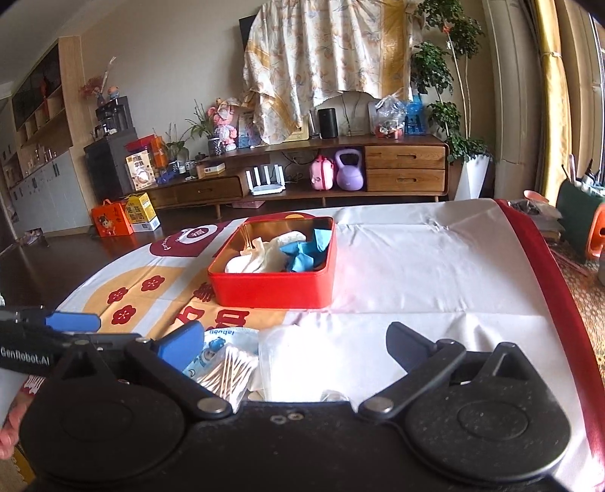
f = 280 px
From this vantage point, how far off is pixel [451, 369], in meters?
Roughly 0.069 m.

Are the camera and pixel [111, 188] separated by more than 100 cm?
Yep.

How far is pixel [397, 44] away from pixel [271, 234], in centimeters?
Straight line: 167.3 cm.

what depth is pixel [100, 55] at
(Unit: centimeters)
It's roughly 170.6 cm from the lens.

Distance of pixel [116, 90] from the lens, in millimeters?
Somewhere near 1843 mm.

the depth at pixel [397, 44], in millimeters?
The camera is 1325 mm from pixel [397, 44].

